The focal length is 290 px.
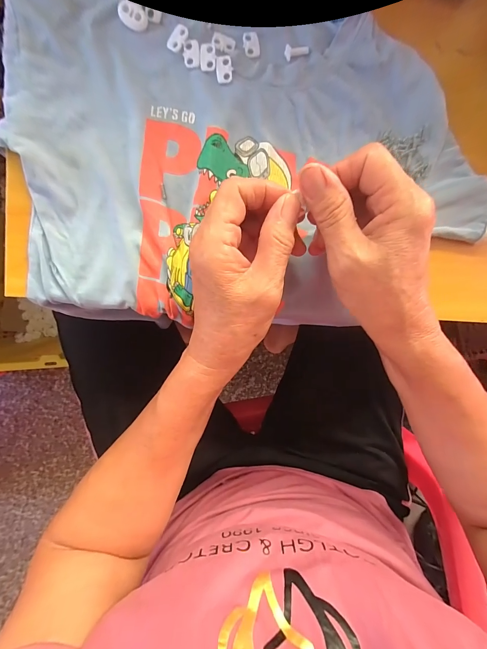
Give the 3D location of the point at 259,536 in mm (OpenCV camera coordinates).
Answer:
(13, 170, 233)

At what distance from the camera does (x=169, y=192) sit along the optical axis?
0.237 m

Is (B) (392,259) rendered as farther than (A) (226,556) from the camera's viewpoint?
No

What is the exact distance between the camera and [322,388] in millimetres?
398

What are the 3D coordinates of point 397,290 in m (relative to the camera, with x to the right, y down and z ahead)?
(0.092, -0.020, 0.173)

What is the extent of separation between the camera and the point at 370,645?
16.0cm

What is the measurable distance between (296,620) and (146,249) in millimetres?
270

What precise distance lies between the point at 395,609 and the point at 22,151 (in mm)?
392

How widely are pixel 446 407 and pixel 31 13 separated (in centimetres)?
42.4

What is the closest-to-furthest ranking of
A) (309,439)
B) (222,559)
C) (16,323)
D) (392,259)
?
(392,259) < (222,559) < (309,439) < (16,323)

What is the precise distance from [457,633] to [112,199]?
0.356 meters

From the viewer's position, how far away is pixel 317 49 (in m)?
0.238

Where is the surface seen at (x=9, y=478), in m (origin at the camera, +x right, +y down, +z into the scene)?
(-0.610, 0.402, 0.757)

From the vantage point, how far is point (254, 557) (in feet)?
0.705

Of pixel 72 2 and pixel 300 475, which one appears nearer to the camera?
pixel 72 2

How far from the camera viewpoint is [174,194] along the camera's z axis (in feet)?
0.776

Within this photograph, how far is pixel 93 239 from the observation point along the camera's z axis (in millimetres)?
236

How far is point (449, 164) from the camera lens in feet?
0.820

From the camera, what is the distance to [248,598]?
0.190 m

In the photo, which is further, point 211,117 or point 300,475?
point 300,475

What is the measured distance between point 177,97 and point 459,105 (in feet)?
0.870

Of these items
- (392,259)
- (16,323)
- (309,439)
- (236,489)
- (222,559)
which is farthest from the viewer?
(16,323)

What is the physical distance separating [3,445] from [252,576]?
33.48 inches
